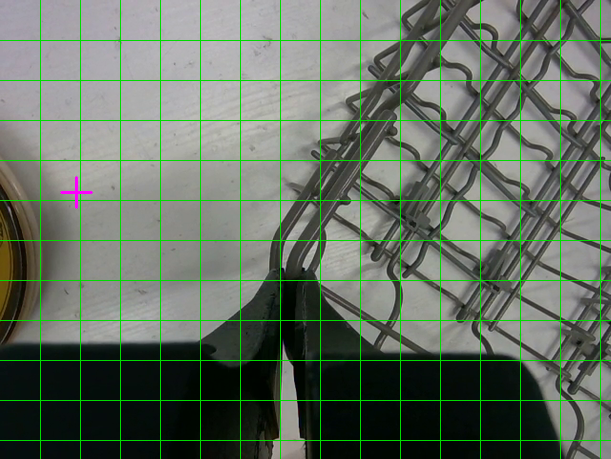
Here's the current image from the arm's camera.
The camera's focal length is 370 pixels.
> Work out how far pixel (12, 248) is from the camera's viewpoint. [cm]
Approximately 16.4 centimeters.
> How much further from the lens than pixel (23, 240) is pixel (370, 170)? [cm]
Approximately 5.7 centimeters.
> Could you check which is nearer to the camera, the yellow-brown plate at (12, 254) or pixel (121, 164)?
The yellow-brown plate at (12, 254).
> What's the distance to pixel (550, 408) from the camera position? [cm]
Approximately 30.0 centimeters.
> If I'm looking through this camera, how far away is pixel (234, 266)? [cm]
Approximately 21.4 centimeters.
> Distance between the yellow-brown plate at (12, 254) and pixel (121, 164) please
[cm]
Approximately 6.3 centimeters.
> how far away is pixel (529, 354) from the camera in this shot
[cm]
Approximately 28.5 centimeters.
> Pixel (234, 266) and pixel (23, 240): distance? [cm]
Approximately 10.0 centimeters.
